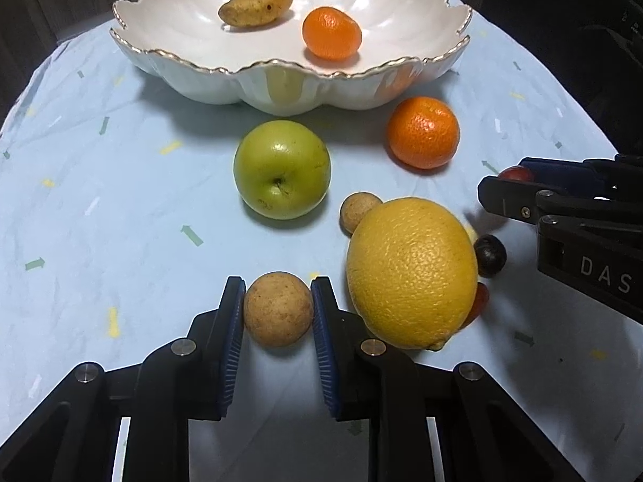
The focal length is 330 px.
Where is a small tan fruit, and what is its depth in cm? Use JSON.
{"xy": [356, 205], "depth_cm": 15.2}
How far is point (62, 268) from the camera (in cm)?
15.1
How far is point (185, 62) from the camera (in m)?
0.146
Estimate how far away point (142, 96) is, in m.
0.229
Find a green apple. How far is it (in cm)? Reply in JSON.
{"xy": [282, 162], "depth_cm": 14.1}
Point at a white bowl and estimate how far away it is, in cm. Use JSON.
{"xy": [173, 33], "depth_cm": 25.1}
